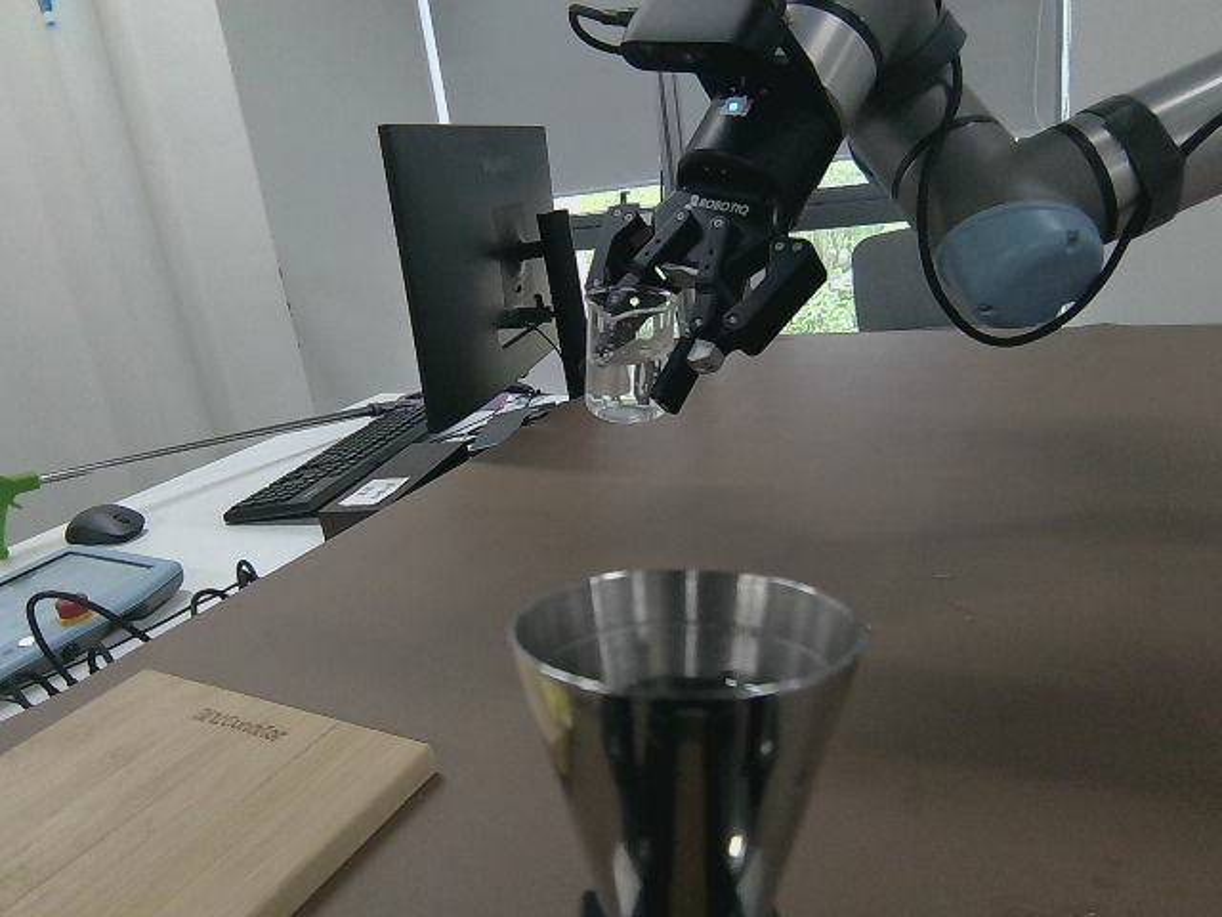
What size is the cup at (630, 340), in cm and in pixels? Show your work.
Real size ≈ 6.8 cm
Edges: (629, 423), (632, 287)
Size in the image = √((632 − 629)² + (423 − 287)²) = 136 px
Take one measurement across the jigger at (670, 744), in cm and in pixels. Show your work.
Real size ≈ 4.1 cm
Edges: (545, 744), (825, 744)
Size in the image = 825 − 545 = 280 px
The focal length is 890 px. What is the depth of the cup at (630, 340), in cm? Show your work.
Depth = focal length × real size ÷ size in the image = 890 × 6.8 ÷ 136 = 44.5 cm
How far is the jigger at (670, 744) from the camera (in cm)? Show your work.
Depth = focal length × real size ÷ size in the image = 890 × 4.1 ÷ 280 = 13.0 cm
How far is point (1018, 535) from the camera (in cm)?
61.6
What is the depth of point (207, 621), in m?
0.659
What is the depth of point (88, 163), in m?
2.228
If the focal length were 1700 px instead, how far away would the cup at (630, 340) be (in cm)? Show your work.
Depth = focal length × real size ÷ size in the image = 1700 × 6.8 ÷ 136 = 85.0 cm
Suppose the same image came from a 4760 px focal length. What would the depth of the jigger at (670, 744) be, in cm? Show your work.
Depth = focal length × real size ÷ size in the image = 4760 × 4.1 ÷ 280 = 69.7 cm
